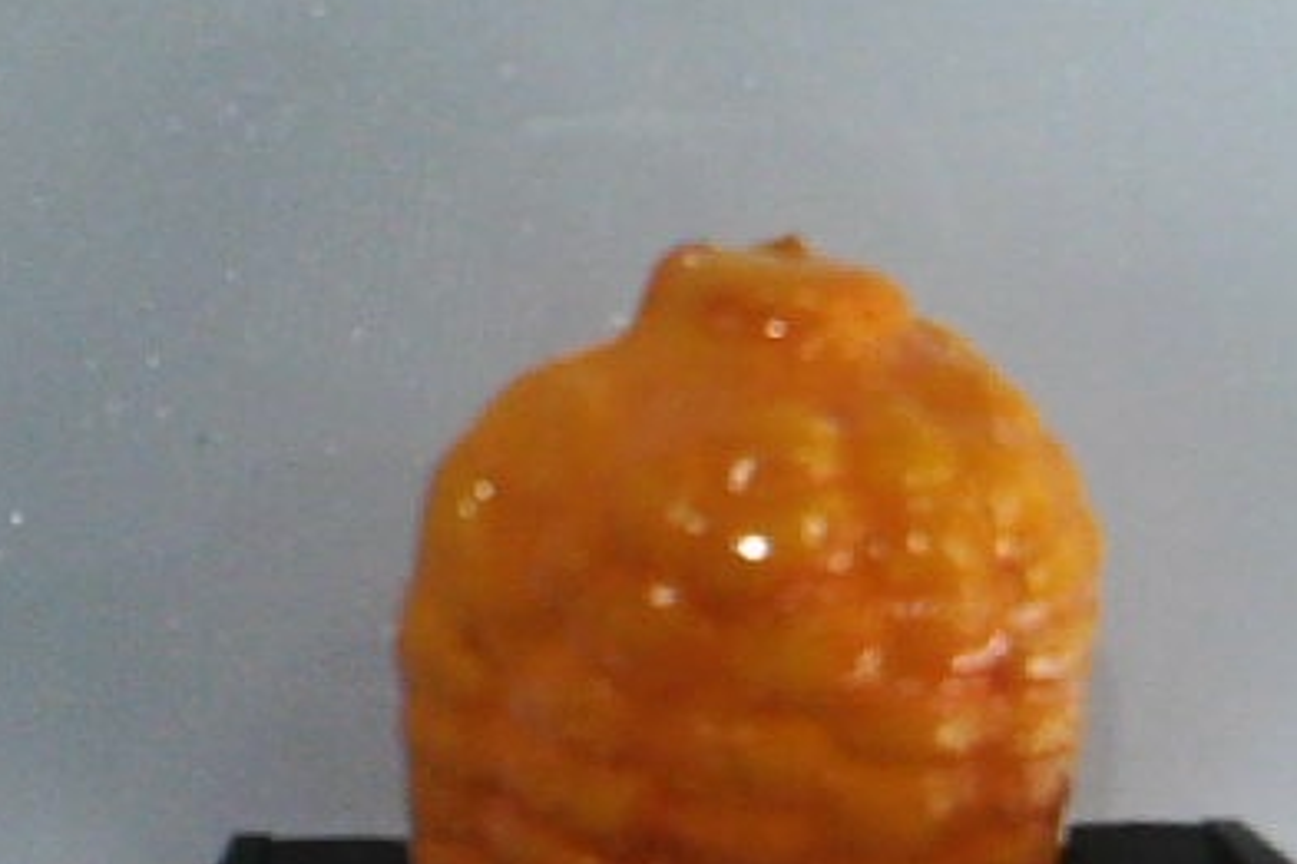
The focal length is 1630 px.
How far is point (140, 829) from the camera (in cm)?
13.8
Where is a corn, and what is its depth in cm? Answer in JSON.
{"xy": [756, 597], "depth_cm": 8.7}
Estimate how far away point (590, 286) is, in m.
0.129
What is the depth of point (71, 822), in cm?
13.8
